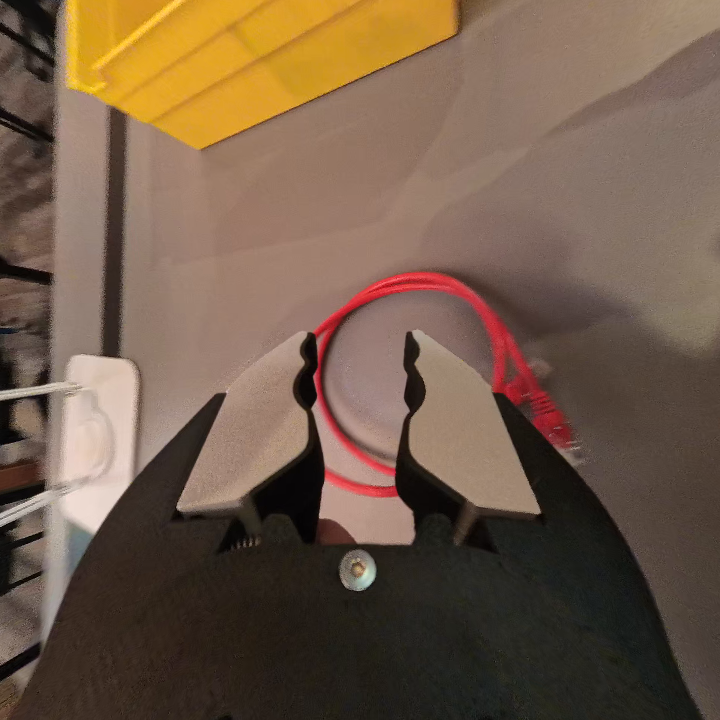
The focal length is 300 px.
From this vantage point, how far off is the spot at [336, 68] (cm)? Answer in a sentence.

Looking through the camera, the spot at [336, 68] is about 22.8 cm away.

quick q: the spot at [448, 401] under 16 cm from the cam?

Yes.

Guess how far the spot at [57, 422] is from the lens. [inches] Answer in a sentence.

The spot at [57, 422] sits 17.6 in from the camera.

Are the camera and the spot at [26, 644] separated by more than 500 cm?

No.

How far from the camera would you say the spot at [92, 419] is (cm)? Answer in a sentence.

From the viewpoint of this photo, the spot at [92, 419] is 39.3 cm away.

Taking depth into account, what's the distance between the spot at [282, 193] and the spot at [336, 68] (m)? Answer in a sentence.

The actual distance between the spot at [282, 193] and the spot at [336, 68] is close to 0.099 m.

